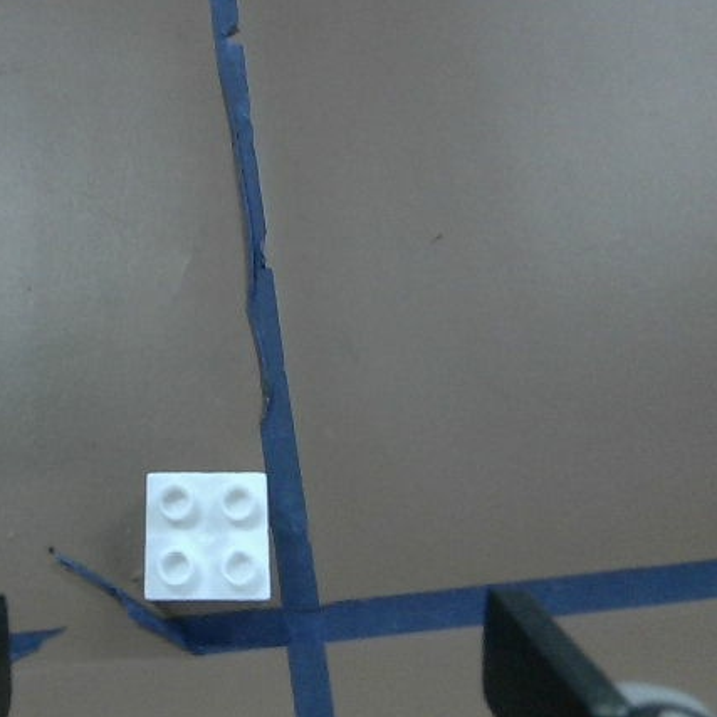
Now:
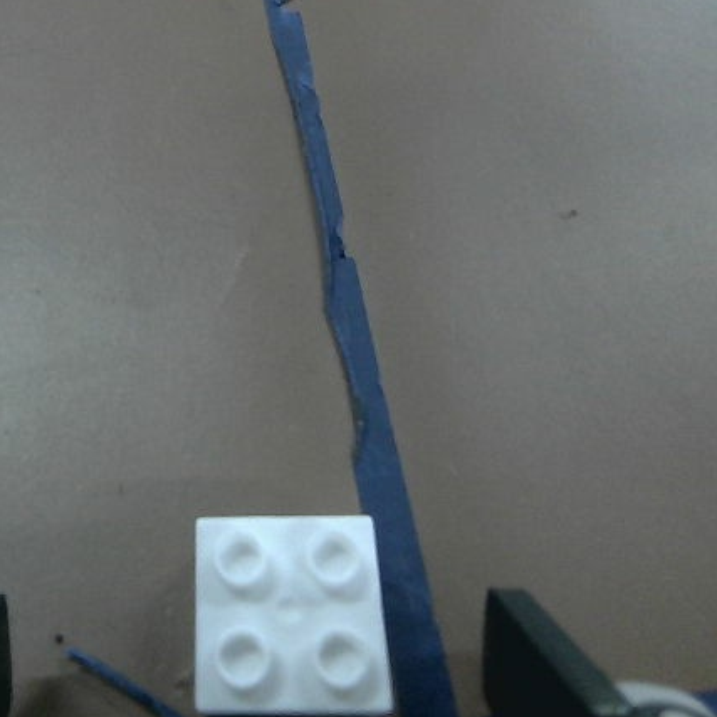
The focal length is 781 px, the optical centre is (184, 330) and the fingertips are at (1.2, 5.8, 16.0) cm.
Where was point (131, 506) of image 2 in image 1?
[102, 457]
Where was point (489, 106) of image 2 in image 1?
[386, 142]
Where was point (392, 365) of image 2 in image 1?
[293, 355]
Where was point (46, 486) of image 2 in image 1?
[39, 441]
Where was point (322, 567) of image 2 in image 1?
[230, 507]
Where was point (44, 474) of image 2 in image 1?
[38, 433]
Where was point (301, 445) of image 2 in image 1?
[224, 413]
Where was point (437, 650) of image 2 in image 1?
[308, 557]
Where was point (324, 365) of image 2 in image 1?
[245, 354]
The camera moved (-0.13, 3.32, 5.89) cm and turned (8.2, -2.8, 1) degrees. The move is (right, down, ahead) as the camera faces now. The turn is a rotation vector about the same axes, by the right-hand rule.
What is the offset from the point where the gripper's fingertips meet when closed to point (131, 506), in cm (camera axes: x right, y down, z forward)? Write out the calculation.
Match in image 1: (102, 457)
Lens distortion: small
Corrected for the turn = (102, 457) rotated by (-8.2, 2.8, -1) degrees = (142, 576)
Disparity in y = 576 - 506 = 70 px
Pixels from centre = 576 - 330 = 246 px
Depth = (focal length * move down - pixels from centre * move ahead) / disparity = (781 * 3.32 - 246 * 5.89) / 70 = (2592.92 - 1448.94) / 70 = 1143.98 / 70 = 16.3 cm
Right of the camera = (x - centre x) * depth / focal length = (131 - 184) * 16.3 / 781 = -1.1 cm
Down from the camera = (y - centre y) * depth / focal length = (506 - 330) * 16.3 / 781 = 3.7 cm
From the fingertips = (right, down, depth) - fingertips = (-1.1, 3.7, 16.3) - (1.2, 5.8, 16.0) = (-2.3, -2.1, 0.3) cm
Between the fingers? no
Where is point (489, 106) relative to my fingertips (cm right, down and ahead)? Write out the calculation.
Match in image 1: (386, 142)
Lens distortion: small
Corrected for the turn = (386, 142) rotated by (-8.2, 2.8, -1) degrees = (420, 252)
Disparity in y = 252 - 106 = 146 px
Pixels from centre = 252 - 330 = -78 px
Depth = (focal length * move down - pixels from centre * move ahead) / disparity = (781 * 3.32 - (-78) * 5.89) / 146 = (2592.92 - (-459.42)) / 146 = 3052.34 / 146 = 20.9 cm
Right of the camera = (x - centre x) * depth / focal length = (489 - 184) * 20.9 / 781 = 8.2 cm
Down from the camera = (y - centre y) * depth / focal length = (106 - 330) * 20.9 / 781 = -6.0 cm
From the fingertips = (right, down, depth) - fingertips = (8.2, -6.0, 20.9) - (1.2, 5.8, 16.0) = (7.0, -11.8, 4.9) cm
Between the fingers? no
